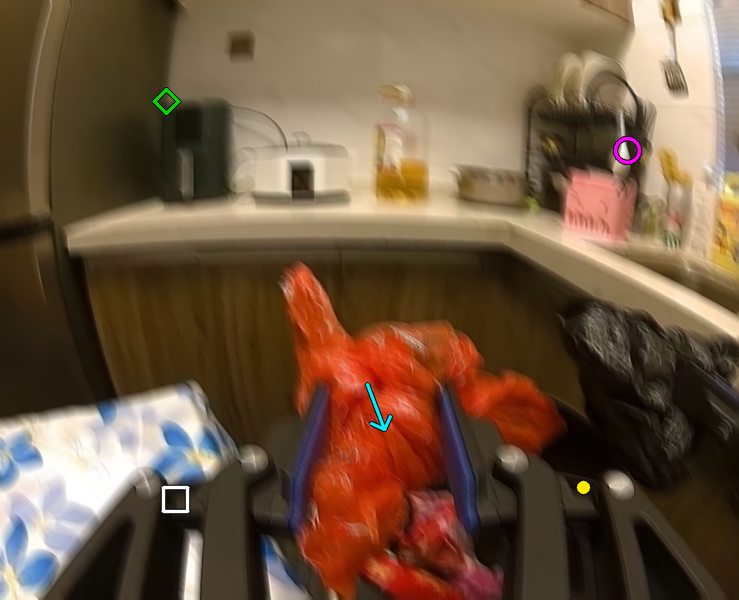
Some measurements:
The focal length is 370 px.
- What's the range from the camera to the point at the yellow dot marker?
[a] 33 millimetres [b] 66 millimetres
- b
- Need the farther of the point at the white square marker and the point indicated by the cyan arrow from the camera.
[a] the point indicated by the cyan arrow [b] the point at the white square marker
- a
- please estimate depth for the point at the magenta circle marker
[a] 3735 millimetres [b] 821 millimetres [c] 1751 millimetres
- b
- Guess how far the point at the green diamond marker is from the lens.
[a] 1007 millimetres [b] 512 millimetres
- a
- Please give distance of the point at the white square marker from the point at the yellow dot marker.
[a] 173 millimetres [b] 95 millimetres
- b
